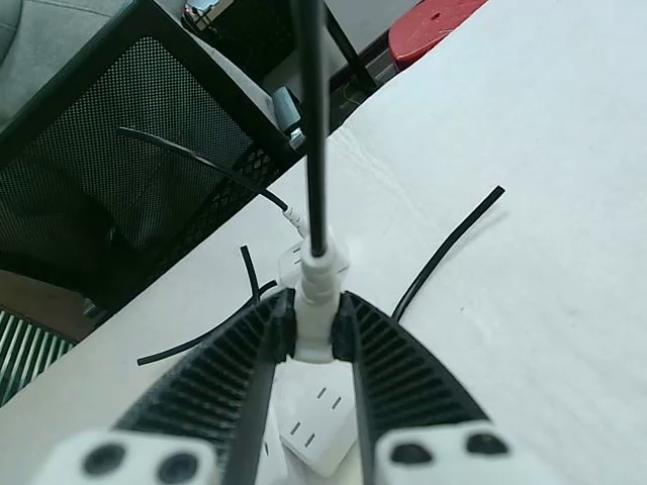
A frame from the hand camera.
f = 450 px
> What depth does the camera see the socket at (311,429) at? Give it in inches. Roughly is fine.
The socket at (311,429) sits about 9 in away.
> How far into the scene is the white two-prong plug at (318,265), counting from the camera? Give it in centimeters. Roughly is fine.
Roughly 12 cm.
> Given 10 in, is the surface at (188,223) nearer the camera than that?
No
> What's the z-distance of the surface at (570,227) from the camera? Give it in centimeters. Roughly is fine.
Estimated at 25 cm.
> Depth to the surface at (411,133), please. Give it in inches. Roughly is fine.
15 in from the camera.
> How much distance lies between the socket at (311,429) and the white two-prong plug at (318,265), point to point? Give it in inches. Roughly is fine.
They're about 6 in apart.
